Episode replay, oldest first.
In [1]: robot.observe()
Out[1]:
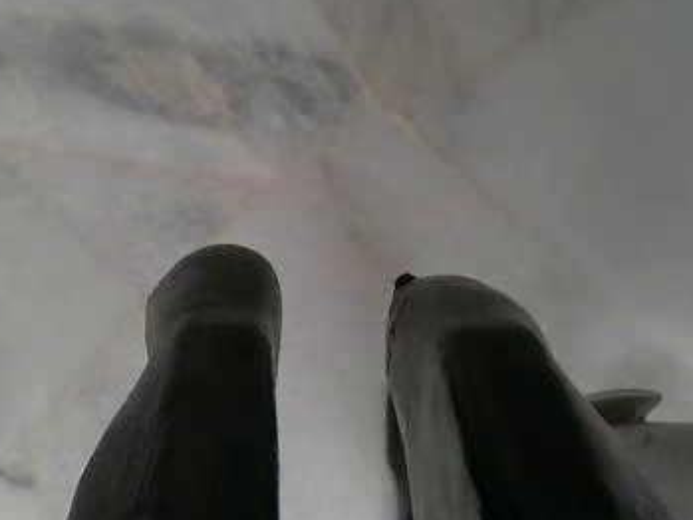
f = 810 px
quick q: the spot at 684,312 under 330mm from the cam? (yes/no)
No
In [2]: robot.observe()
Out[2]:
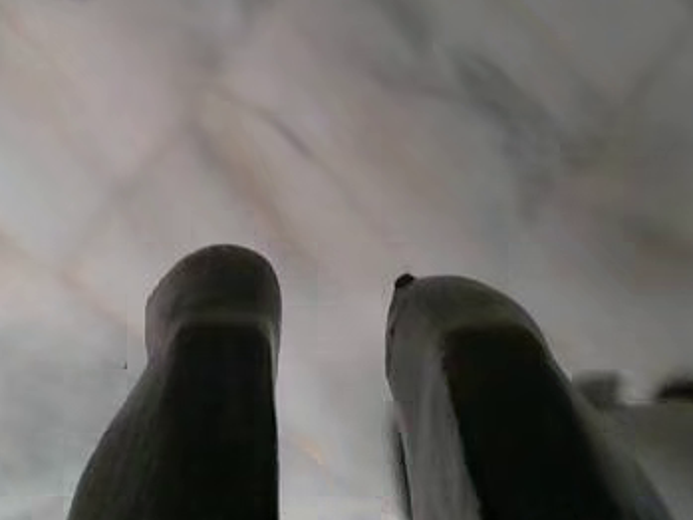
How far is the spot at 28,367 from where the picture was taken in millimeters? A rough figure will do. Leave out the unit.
632
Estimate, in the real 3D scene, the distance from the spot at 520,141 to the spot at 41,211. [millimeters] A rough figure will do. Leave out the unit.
395
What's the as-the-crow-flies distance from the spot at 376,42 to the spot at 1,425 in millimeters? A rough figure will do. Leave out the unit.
435
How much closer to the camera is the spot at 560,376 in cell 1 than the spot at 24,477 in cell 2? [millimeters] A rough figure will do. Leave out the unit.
547
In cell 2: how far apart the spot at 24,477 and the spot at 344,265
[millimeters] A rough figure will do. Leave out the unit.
301
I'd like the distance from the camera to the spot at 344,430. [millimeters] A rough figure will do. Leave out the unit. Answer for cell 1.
668
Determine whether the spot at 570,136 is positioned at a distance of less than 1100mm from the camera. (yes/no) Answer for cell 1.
Yes
